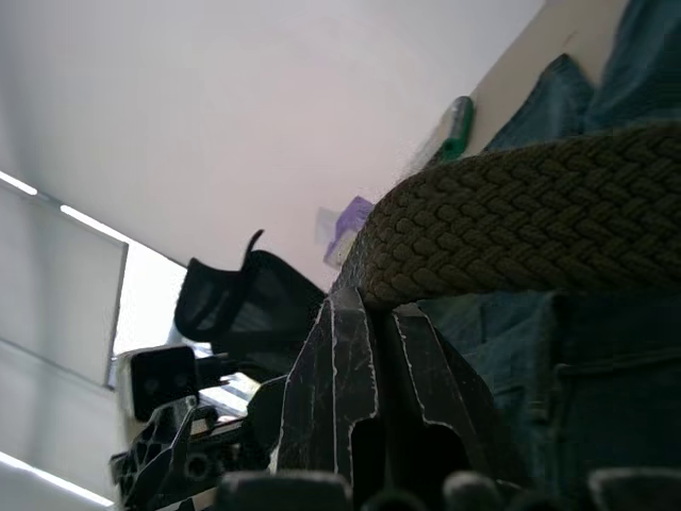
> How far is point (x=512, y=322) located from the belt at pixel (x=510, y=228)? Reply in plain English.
The 3D distance between point (x=512, y=322) and the belt at pixel (x=510, y=228) comes to 206 millimeters.
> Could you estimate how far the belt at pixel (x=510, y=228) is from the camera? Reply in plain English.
Judging by eye, the belt at pixel (x=510, y=228) is 70 millimeters from the camera.
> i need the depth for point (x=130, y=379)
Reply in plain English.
The distance from the camera to point (x=130, y=379) is 238 millimeters.
